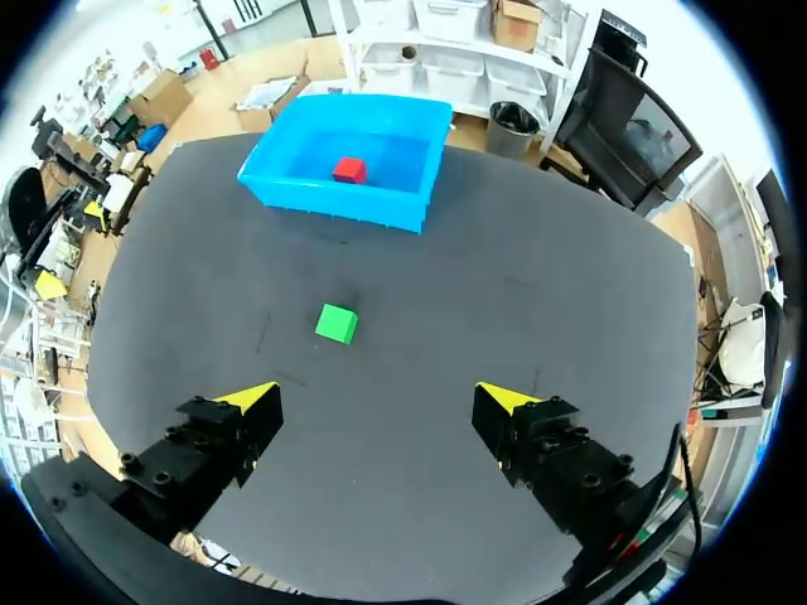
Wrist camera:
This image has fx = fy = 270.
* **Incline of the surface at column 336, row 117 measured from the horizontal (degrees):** 86 deg
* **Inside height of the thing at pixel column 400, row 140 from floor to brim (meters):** 0.069 m
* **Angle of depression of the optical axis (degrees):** 76 deg
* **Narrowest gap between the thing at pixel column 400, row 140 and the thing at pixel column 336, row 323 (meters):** 0.100 m
